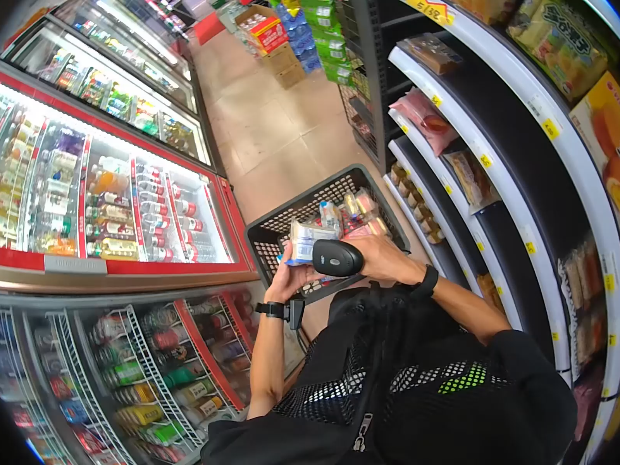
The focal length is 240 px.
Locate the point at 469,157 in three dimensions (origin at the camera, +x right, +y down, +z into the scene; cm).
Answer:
(44.0, -20.3, 52.6)

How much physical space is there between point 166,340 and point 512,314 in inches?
65.10

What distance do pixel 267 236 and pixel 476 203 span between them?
2.378ft

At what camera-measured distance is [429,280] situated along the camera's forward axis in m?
0.349

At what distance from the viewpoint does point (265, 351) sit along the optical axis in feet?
1.471

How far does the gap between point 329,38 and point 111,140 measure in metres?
1.047

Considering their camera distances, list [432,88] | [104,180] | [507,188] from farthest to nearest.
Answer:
[104,180] > [432,88] > [507,188]

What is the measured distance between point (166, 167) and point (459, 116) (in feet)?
4.585

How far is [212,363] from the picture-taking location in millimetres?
778

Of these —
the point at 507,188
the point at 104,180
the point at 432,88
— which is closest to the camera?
the point at 507,188

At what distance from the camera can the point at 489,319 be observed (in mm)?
289

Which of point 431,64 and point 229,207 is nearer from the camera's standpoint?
point 431,64

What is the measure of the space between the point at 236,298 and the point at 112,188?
0.932 meters

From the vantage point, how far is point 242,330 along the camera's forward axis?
1082 mm

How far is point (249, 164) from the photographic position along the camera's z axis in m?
1.787

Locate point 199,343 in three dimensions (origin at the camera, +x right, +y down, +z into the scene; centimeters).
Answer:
(-43.0, 43.4, 78.5)

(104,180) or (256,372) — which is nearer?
(256,372)

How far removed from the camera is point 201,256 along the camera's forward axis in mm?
1311

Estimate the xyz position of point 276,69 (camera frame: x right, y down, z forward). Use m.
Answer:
(-0.273, -1.262, 1.532)

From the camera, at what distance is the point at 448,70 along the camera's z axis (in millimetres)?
350

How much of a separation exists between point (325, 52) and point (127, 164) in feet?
3.399

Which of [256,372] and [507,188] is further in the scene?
[256,372]

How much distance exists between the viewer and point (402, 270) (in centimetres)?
36.8
